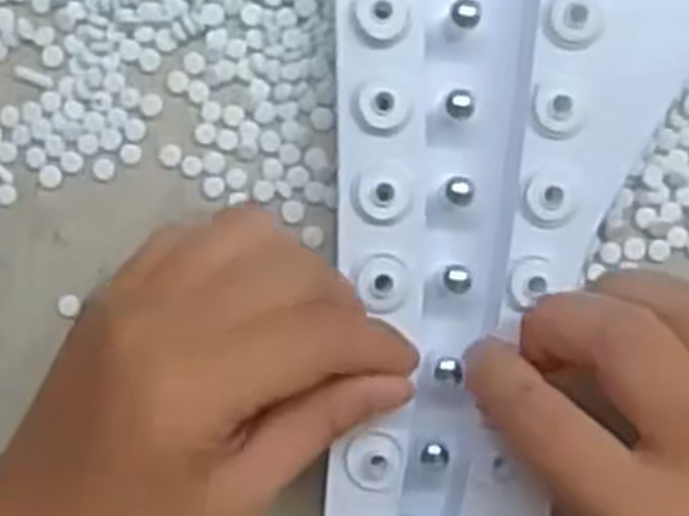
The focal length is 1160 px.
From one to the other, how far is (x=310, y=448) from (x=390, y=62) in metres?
0.118

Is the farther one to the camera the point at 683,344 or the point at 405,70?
the point at 405,70

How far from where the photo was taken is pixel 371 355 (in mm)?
330

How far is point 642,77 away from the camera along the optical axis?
360 mm

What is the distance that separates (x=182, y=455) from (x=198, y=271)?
4.9cm

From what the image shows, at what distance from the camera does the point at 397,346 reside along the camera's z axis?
1.111 feet

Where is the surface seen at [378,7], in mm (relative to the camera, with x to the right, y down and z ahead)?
(10, -75, 349)

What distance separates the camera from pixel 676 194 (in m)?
0.391

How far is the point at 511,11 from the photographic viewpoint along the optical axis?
0.375m

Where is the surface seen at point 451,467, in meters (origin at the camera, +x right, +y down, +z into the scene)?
(0.034, 0.066, 0.369)

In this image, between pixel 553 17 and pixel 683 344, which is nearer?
pixel 683 344

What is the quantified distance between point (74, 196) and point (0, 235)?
0.028m

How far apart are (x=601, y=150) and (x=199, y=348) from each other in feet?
0.470

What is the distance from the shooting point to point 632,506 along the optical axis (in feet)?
1.006

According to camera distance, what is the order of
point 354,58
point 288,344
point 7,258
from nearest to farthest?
point 288,344 < point 354,58 < point 7,258

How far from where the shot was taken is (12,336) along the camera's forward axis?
387 millimetres

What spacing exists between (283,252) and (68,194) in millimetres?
98

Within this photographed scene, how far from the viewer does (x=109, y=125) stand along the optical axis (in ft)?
1.259

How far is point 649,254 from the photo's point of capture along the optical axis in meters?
0.392

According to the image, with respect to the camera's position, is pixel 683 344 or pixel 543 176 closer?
pixel 683 344

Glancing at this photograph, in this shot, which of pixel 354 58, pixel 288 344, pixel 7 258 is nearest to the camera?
pixel 288 344

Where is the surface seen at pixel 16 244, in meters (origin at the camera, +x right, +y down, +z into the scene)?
(-0.110, -0.005, 0.386)

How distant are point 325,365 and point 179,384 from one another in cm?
4.2
